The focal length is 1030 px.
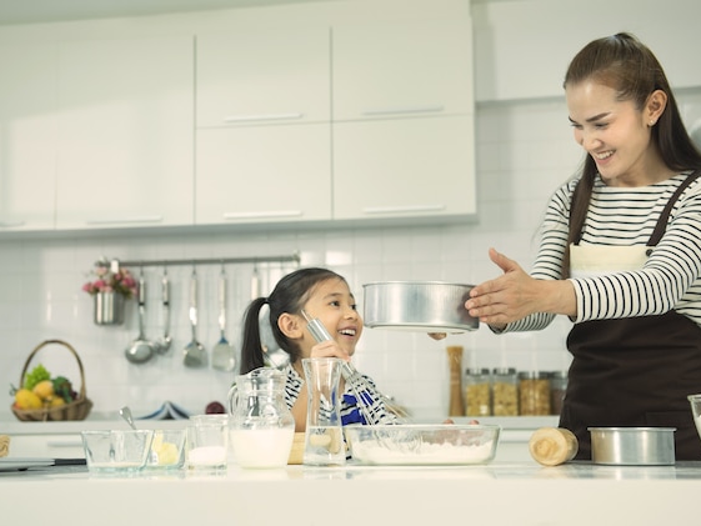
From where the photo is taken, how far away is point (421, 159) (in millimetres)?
3690

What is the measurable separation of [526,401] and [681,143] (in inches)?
75.1

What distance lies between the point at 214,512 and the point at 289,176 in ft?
8.88

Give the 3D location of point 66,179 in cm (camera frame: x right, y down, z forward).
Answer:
(-107, -32, 390)

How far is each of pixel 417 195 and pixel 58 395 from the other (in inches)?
58.7

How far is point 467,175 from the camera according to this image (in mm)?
3651

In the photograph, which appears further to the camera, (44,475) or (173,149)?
(173,149)

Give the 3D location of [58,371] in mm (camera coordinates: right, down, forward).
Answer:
(-1182, 439, 4170)

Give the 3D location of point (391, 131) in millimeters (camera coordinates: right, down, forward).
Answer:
(149, -474, 3720)

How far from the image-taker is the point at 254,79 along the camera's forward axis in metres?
3.83

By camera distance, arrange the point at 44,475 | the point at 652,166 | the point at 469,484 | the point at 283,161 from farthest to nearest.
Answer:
the point at 283,161 > the point at 652,166 > the point at 44,475 > the point at 469,484

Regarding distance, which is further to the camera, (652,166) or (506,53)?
(506,53)

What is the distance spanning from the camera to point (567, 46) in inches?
152

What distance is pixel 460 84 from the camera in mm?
3700

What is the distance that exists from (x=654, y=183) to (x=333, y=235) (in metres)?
2.25

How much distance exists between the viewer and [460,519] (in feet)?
3.52

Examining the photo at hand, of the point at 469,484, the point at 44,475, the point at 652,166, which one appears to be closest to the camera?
the point at 469,484

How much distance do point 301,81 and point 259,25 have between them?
32cm

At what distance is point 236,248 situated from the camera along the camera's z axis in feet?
13.5

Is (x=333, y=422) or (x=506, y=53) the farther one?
(x=506, y=53)

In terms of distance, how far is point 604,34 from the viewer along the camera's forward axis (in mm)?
3850

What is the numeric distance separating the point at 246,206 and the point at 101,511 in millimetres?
2687

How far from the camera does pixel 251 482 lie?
1.12 meters
